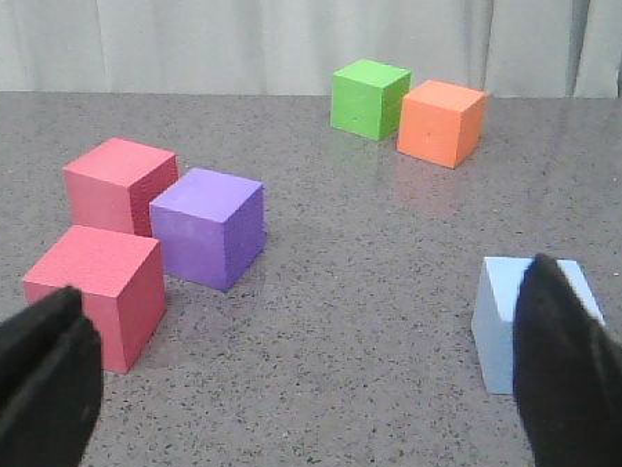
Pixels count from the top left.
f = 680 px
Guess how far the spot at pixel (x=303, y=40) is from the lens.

29.7 in

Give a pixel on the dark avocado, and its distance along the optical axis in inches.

can't see any dark avocado

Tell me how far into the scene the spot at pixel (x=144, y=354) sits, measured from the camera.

17.2 in

